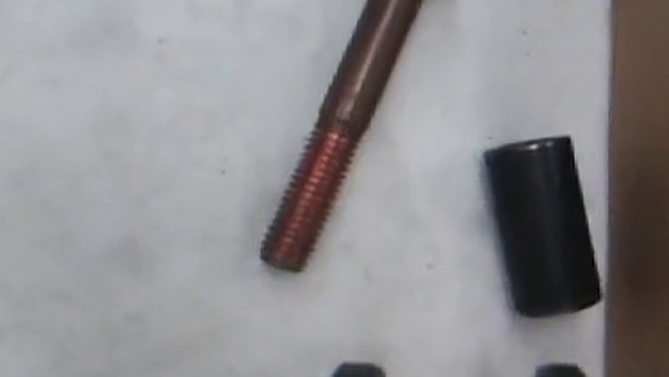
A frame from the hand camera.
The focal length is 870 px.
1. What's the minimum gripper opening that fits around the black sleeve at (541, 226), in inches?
about 0.7 inches
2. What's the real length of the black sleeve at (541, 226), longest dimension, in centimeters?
about 3.3 centimeters
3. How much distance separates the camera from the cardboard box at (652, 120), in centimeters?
about 16.4 centimeters
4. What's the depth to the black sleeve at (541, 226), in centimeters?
about 16.3 centimeters
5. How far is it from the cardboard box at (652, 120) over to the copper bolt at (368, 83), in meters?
about 0.053 meters
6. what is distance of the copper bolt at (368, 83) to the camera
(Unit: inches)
about 6.2 inches
